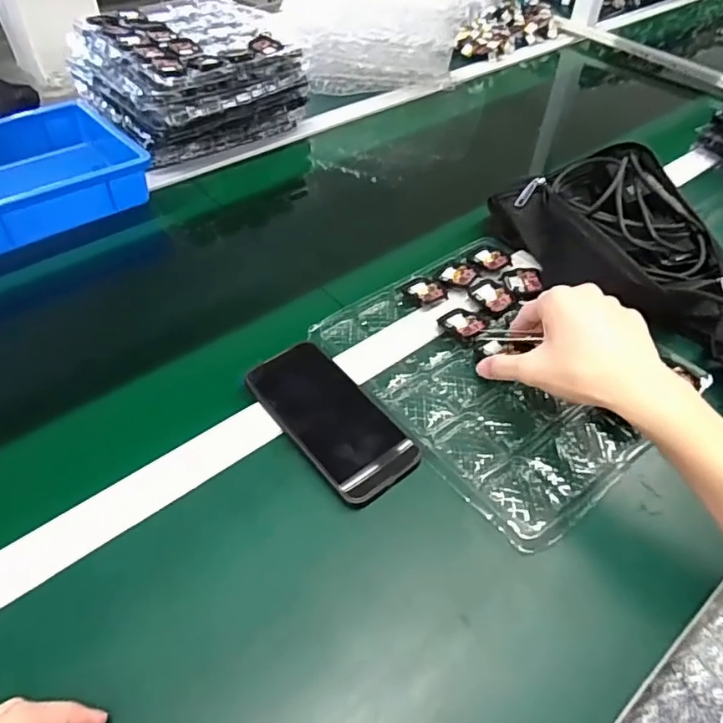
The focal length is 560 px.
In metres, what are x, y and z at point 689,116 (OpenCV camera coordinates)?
(0.649, -0.486, 1.114)

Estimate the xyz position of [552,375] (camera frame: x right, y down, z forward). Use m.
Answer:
(0.146, 0.011, 0.430)

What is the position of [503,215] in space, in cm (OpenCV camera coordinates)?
(16.8, -17.4, 66.1)

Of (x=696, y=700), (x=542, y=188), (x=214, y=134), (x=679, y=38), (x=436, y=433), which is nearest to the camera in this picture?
(x=436, y=433)

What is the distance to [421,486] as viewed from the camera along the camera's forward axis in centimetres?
44.3

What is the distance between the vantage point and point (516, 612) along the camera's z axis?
1.297 ft

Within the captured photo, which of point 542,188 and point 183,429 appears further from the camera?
point 542,188

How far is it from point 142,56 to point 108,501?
584mm

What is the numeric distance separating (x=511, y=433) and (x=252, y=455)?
0.723 ft

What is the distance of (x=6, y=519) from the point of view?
0.438 metres

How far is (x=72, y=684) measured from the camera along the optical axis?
0.336 metres

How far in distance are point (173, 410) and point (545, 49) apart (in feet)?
3.642

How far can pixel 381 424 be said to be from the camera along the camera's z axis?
1.549 feet

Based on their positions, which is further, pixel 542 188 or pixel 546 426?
pixel 542 188

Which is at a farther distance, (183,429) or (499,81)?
(499,81)

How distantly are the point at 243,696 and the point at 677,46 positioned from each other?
1.938 metres

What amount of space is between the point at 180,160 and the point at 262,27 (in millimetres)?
271

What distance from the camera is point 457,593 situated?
15.43 inches

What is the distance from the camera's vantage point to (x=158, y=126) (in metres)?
0.716

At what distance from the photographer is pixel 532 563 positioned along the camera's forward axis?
1.365 feet

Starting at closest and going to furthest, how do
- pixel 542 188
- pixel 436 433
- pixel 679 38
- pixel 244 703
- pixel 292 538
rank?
pixel 244 703 < pixel 292 538 < pixel 436 433 < pixel 542 188 < pixel 679 38

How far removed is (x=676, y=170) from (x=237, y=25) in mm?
719

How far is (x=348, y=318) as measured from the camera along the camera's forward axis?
572mm
